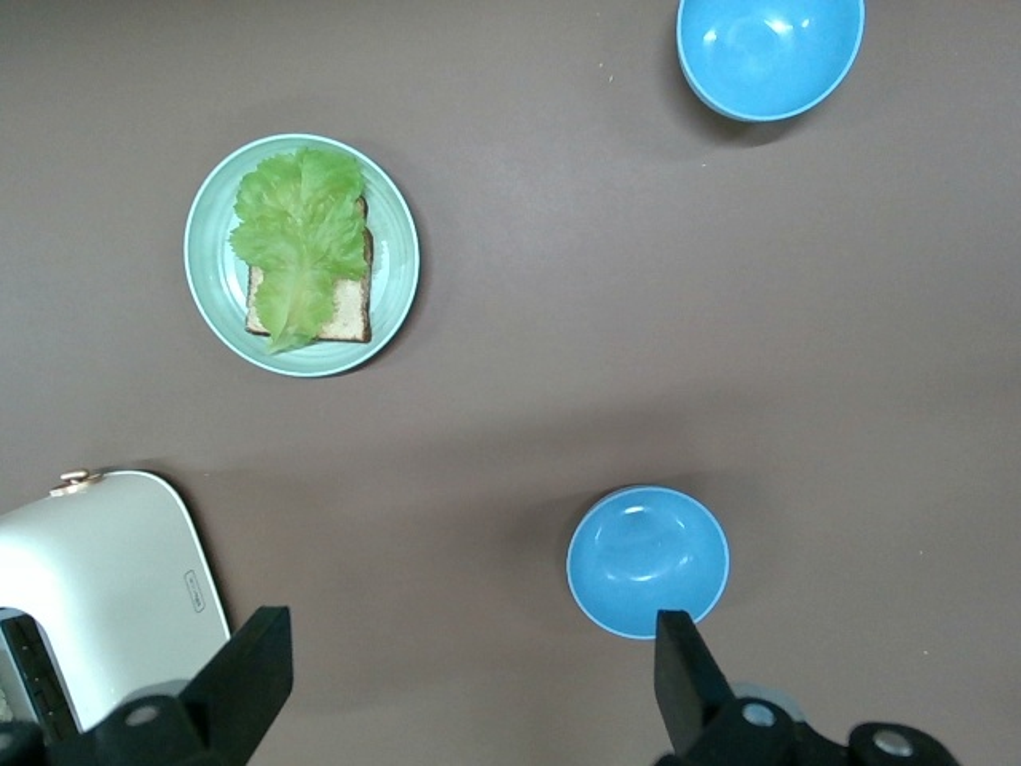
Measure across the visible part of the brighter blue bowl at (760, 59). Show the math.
Physical span ≈ 12.5 cm
Edge pixels: (681, 60), (852, 60)
Apparent span = 852 - 681 = 171 px
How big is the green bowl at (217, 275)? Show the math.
Physical span ≈ 19.9 cm
Edge pixels: (301, 134), (301, 375)
Apparent span = 375 - 134 = 241 px
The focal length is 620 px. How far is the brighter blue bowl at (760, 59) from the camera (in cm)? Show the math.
Depth = focal length × physical span / apparent span = 620 × 12.5 / 171 = 45.3 cm
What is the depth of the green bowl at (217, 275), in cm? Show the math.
Depth = focal length × physical span / apparent span = 620 × 19.9 / 241 = 51.2 cm
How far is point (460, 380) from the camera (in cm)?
55.0
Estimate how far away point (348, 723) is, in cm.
61.1
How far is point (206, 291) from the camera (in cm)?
52.3
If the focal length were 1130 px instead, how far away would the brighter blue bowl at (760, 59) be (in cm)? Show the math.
Depth = focal length × physical span / apparent span = 1130 × 12.5 / 171 = 82.6 cm
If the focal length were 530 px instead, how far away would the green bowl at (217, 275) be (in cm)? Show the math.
Depth = focal length × physical span / apparent span = 530 × 19.9 / 241 = 43.8 cm
